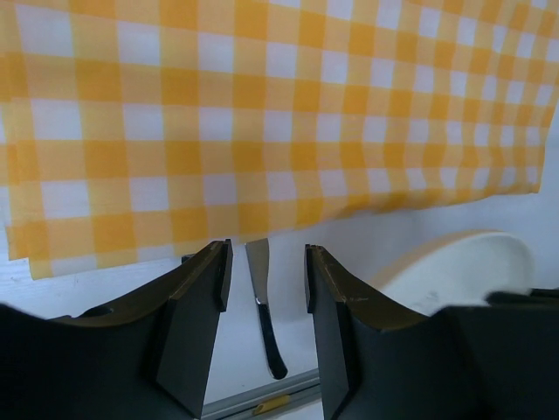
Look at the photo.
Measured from the camera, point (329, 190) sits behind point (188, 113) by 59 millimeters.
From the lens, point (128, 374) is about 61 millimeters away.
From where the picture was taken, point (142, 303) is about 83 millimeters away.
